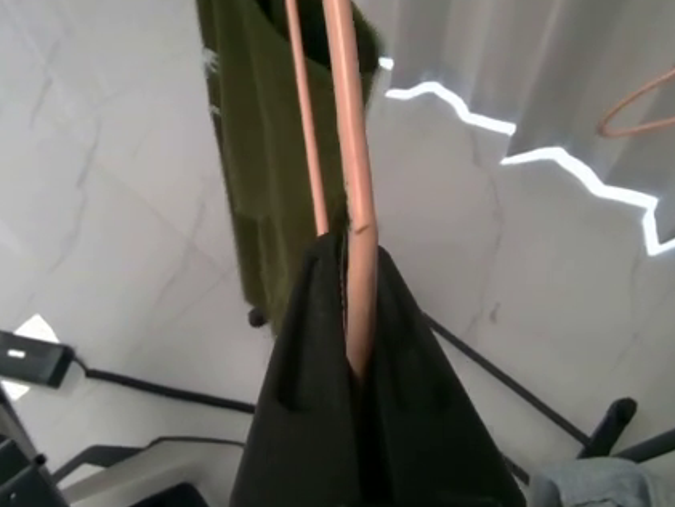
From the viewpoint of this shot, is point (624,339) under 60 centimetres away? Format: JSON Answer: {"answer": false}
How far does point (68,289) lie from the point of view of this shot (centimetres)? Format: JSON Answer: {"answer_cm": 127.1}
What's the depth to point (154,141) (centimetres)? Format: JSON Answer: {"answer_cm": 156.1}
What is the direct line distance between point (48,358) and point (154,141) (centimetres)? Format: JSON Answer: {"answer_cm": 74.2}
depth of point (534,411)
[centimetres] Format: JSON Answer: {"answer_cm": 108.8}
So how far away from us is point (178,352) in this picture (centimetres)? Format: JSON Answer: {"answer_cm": 118.3}
